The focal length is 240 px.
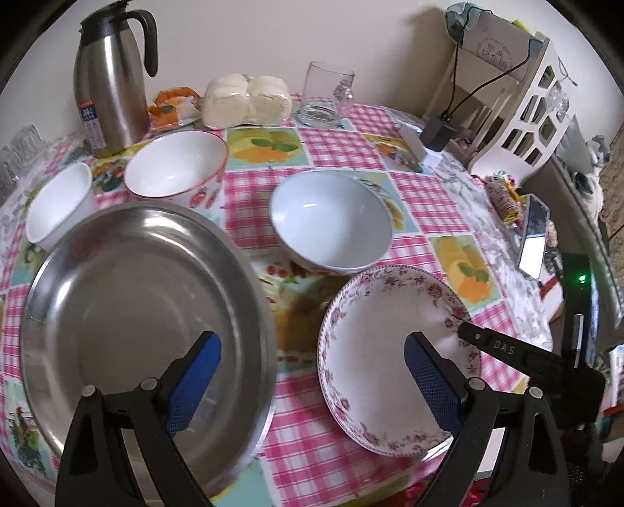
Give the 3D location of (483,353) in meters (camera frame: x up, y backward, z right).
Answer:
(-0.105, -0.227, 0.215)

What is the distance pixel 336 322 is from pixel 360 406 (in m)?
0.077

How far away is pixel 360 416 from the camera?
0.170 meters

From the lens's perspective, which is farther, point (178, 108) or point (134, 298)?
point (178, 108)

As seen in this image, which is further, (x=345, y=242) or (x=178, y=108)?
(x=178, y=108)

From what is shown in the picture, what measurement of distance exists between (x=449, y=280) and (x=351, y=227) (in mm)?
148

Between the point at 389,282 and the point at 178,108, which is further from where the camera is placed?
the point at 178,108

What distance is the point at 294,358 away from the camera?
19.1 centimetres

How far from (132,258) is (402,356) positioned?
256 millimetres

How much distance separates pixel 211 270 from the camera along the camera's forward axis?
17.0cm

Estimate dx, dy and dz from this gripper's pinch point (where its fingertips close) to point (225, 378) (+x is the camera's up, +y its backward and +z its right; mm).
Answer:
(-41, -13, -58)

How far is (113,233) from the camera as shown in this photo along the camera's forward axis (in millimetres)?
146

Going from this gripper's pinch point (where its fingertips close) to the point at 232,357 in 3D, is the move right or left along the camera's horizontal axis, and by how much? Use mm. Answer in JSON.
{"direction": "left", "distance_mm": 54}

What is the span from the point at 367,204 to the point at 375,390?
18.0 centimetres

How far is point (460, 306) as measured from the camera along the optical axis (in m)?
0.219

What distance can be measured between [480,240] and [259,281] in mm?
366

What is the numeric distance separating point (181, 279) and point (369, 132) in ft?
1.399

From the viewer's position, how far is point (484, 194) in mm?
423

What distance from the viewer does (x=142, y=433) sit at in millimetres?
43

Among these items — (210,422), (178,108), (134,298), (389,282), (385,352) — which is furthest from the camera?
(178,108)

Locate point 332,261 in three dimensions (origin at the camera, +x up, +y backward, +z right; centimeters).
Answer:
(0.7, -23.0, 2.1)

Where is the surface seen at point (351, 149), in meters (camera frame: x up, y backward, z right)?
(0.193, -0.353, 0.066)

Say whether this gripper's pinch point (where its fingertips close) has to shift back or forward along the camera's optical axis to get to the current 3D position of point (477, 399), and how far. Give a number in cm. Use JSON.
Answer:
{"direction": "back", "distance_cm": 7.4}

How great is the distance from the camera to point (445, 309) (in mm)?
227

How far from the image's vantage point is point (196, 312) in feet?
0.523

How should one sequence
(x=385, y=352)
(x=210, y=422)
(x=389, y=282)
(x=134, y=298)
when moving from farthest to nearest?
(x=389, y=282) → (x=385, y=352) → (x=134, y=298) → (x=210, y=422)

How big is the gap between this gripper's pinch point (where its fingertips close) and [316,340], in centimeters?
7.7
